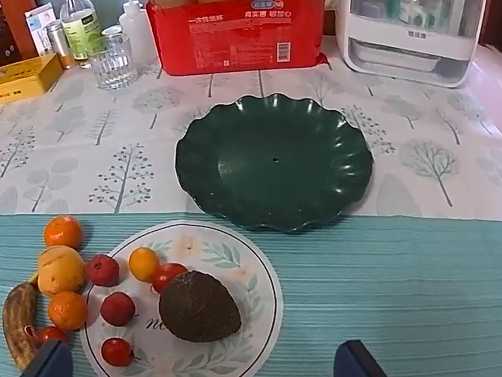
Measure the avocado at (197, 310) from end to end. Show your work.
True size ≈ 6.4 cm
Endpoints: (180, 275), (213, 341)
Size in the image = √((213 − 180)² + (341 − 275)²) = 74 px
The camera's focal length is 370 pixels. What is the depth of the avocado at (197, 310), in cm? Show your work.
Distance from the camera = focal length × true size ÷ size in the image = 370 × 6.4 ÷ 74 = 32.0 cm
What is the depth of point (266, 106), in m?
0.488
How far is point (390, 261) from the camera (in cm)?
34.8
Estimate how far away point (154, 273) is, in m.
0.351
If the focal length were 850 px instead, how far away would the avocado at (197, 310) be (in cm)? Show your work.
Distance from the camera = focal length × true size ÷ size in the image = 850 × 6.4 ÷ 74 = 73.5 cm
